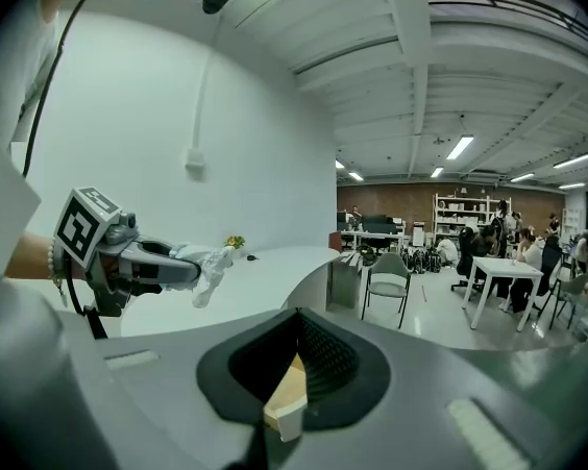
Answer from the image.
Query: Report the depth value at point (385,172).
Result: 4.340 meters
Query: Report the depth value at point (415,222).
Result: 4.371 meters
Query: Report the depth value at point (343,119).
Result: 2.181 meters
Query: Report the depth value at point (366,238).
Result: 4.153 meters
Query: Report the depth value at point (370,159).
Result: 3.978 meters
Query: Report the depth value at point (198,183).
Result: 0.754 meters
